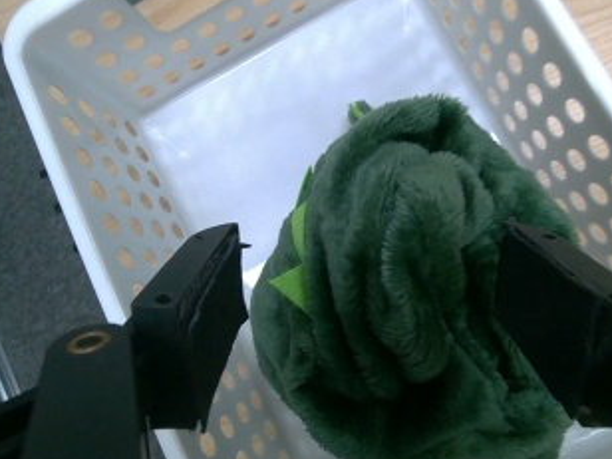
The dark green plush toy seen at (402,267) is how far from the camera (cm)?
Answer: 10.1 cm
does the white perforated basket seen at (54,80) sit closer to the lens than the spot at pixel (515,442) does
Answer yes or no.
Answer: no
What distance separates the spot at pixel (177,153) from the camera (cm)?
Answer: 22.4 cm
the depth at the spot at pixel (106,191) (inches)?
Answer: 6.6 in
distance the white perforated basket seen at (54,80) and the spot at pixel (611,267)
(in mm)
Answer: 229 mm
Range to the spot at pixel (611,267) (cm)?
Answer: 16.2 cm
